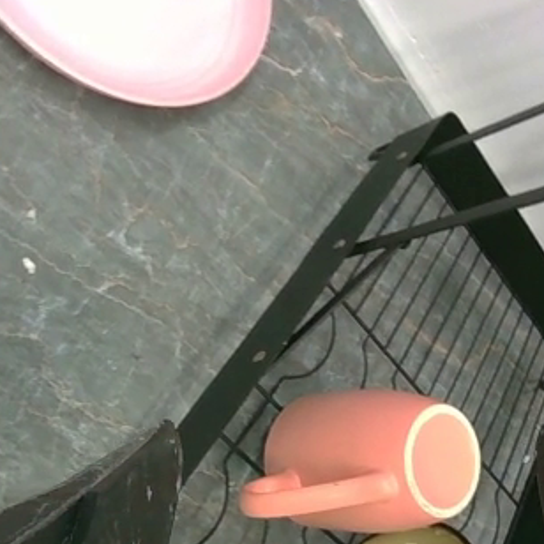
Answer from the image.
How wide is the salmon-pink mug, so I know how far to open the claw? Reply in plain English. In reality, the salmon-pink mug is 75 mm wide.
Determine the length of the salmon-pink mug. Reply in plain English. Tip to tip, the salmon-pink mug measures about 120 mm.
As seen in the photo, which lies farther from the camera: the large pink plate or the salmon-pink mug? Reply in plain English. As for the large pink plate and the salmon-pink mug, the farther away is the large pink plate.
Let me know the depth of the dish rack at (430, 292). Reply in plain English. Judging by eye, the dish rack at (430, 292) is 557 mm from the camera.
